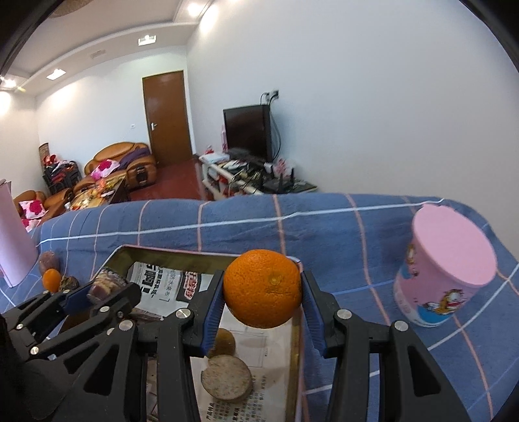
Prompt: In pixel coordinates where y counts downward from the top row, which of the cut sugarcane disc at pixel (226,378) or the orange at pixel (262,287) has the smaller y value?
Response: the orange

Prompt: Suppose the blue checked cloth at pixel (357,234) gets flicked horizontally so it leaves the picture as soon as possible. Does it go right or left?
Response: right

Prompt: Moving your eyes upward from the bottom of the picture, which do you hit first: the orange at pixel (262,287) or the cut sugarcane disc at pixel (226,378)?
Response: the cut sugarcane disc

